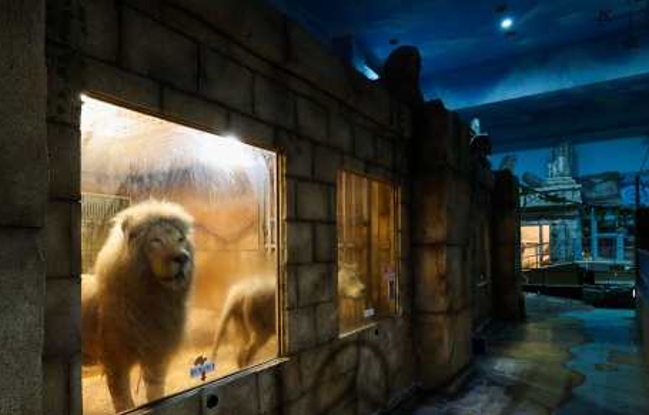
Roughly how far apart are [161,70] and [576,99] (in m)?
20.9

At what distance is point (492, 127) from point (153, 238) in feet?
78.4

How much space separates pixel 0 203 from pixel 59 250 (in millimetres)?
502

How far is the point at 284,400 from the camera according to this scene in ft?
11.2

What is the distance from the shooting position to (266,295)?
356cm

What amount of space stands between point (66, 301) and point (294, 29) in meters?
2.65

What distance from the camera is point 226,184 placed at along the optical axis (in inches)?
129

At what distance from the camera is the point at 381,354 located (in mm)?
4910

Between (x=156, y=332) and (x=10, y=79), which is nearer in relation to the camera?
(x=10, y=79)

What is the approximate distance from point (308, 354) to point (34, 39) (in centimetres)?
305

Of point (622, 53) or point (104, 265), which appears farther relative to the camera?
point (622, 53)

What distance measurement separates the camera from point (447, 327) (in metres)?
5.53

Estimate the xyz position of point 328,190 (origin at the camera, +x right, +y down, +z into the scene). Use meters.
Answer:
(0.05, -0.18, 4.12)

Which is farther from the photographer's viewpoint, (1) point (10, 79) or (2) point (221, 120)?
(2) point (221, 120)

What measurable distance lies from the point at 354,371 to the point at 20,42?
13.0ft

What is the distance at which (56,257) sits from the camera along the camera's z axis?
202 cm

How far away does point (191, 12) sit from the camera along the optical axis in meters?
2.67

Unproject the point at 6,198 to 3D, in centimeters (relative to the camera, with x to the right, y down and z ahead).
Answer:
(-120, -3, 160)

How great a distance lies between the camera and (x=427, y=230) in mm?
5604

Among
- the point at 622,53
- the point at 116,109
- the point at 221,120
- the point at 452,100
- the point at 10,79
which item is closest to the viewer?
the point at 10,79

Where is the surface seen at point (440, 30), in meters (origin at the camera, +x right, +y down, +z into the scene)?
(3.96, -6.04, 13.53)

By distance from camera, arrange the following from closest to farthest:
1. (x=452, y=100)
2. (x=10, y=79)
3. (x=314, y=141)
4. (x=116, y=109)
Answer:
(x=10, y=79), (x=116, y=109), (x=314, y=141), (x=452, y=100)

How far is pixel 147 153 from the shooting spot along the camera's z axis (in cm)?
267
